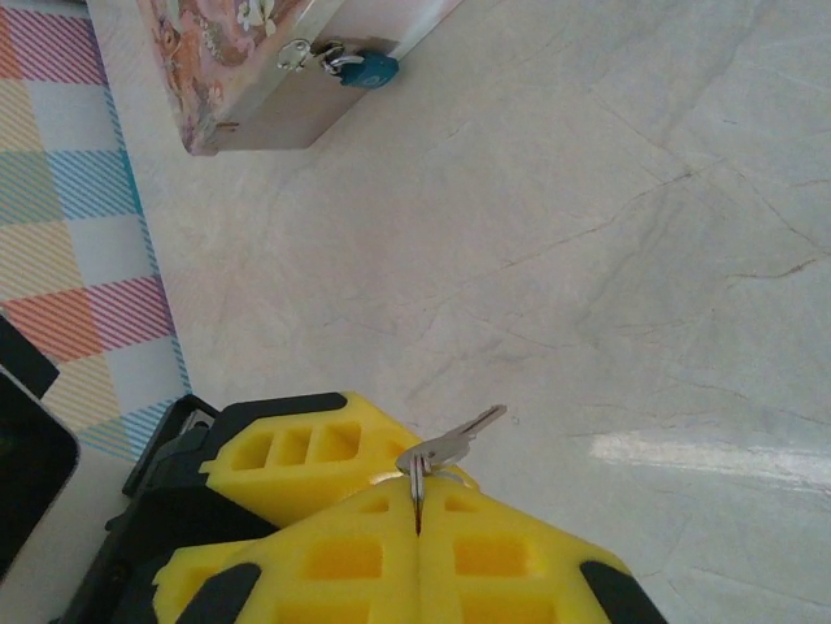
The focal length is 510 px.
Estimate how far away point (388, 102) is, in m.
0.313
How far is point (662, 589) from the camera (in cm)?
26.1
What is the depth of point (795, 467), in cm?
20.6
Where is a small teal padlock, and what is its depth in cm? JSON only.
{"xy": [379, 68], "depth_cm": 27.4}
